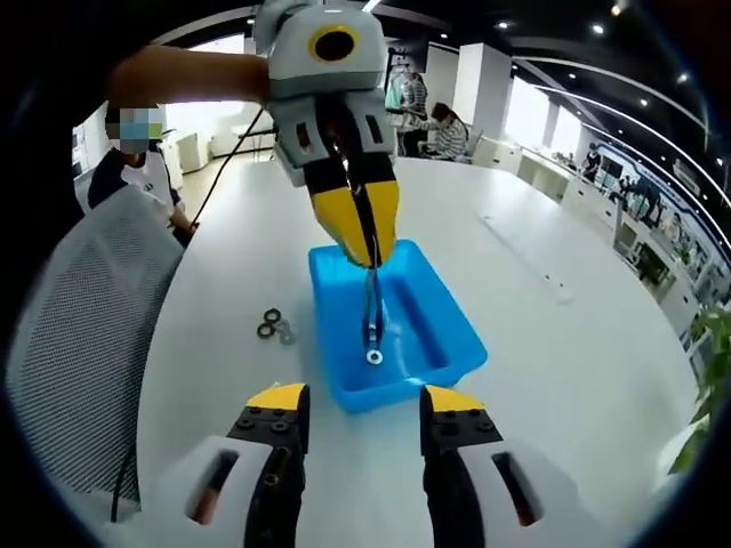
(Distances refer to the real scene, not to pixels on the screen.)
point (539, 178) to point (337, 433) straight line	3598 millimetres
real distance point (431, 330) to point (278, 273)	198 millimetres
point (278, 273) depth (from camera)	295 millimetres
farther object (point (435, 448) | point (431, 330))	Point (431, 330)
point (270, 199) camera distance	463 millimetres
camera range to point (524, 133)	3485 millimetres
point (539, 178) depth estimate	2450 millimetres
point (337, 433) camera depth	162 millimetres
